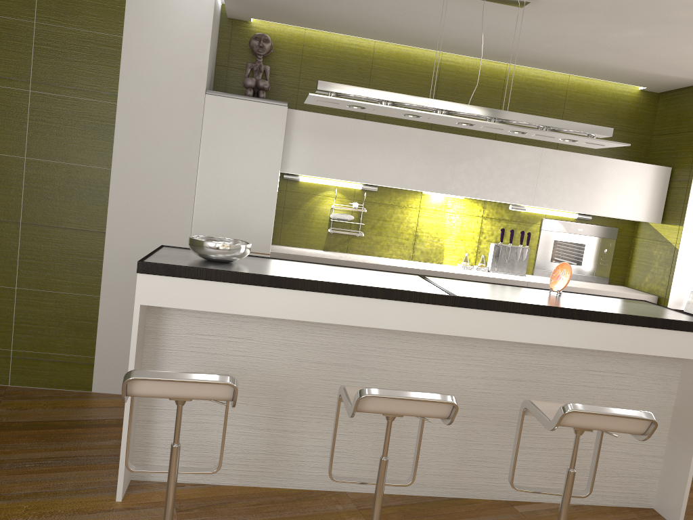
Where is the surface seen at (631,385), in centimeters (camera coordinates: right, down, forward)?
(157, 69, 332)

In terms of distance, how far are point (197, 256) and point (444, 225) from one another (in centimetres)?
227

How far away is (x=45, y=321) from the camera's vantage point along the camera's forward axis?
3.93 m

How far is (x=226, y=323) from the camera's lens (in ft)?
9.70

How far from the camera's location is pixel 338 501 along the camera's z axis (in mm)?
3055

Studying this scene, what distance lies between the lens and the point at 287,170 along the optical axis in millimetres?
4157

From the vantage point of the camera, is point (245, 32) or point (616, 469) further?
point (245, 32)

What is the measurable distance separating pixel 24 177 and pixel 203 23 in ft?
4.92

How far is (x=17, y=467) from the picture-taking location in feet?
9.74

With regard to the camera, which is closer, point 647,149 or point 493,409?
point 493,409

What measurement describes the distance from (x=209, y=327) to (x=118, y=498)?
0.88 m

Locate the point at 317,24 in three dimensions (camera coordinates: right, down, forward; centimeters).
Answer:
(-20, -163, 416)

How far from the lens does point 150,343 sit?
2918 mm

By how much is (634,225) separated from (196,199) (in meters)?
3.50

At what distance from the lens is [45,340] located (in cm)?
395

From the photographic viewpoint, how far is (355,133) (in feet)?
13.7

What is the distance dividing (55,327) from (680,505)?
153 inches

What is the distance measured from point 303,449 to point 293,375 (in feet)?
1.31

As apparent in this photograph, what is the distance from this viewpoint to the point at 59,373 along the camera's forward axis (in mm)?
3989

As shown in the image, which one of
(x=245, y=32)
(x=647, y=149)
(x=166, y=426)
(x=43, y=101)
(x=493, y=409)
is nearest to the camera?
(x=166, y=426)

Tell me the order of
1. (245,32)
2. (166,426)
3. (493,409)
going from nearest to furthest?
(166,426), (493,409), (245,32)

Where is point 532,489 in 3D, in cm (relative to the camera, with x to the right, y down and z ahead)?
(88, 108, 282)
